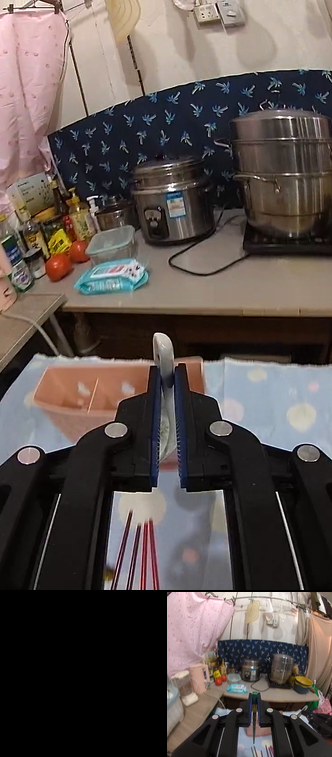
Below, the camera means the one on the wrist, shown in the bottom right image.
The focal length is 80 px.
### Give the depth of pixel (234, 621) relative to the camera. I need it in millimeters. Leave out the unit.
1074

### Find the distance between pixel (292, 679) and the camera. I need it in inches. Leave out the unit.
36.9

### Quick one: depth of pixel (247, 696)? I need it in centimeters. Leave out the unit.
69.0

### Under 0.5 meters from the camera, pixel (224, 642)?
Nope

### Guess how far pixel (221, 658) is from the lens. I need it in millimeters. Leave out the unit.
1215

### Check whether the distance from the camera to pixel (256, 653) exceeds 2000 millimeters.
Nope

